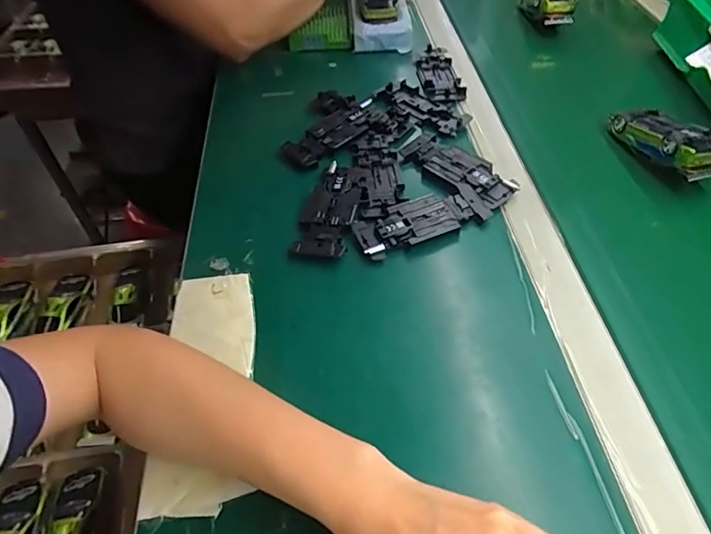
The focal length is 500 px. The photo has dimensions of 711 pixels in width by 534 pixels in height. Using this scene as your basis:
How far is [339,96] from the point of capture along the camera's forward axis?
1.953 feet

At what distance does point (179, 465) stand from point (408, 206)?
0.280 metres

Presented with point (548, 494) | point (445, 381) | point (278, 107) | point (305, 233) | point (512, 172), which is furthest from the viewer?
point (278, 107)

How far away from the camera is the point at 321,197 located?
470mm

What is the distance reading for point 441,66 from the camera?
2.099 feet

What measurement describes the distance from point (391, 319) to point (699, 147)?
350mm

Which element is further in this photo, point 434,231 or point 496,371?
point 434,231

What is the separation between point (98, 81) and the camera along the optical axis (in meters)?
0.971

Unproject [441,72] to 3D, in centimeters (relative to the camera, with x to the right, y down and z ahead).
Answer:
(10.9, -24.4, 62.9)

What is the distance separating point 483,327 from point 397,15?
0.477 m

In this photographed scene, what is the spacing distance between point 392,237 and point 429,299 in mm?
69

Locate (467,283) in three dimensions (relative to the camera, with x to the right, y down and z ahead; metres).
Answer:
(0.092, 0.013, 0.413)

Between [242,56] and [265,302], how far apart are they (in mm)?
405

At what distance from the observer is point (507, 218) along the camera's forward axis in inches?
18.41

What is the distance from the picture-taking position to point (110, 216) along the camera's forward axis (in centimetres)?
135.0

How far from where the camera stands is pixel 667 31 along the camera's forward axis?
0.663 meters

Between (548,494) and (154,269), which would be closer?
(548,494)

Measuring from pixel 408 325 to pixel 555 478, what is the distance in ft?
0.468

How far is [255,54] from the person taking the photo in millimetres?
652

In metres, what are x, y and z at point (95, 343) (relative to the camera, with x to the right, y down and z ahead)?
(-0.164, 0.048, 0.316)

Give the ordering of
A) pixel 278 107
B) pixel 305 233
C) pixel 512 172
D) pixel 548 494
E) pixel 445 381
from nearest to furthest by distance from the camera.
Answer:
pixel 548 494
pixel 445 381
pixel 305 233
pixel 512 172
pixel 278 107

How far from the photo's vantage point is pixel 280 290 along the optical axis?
0.419m
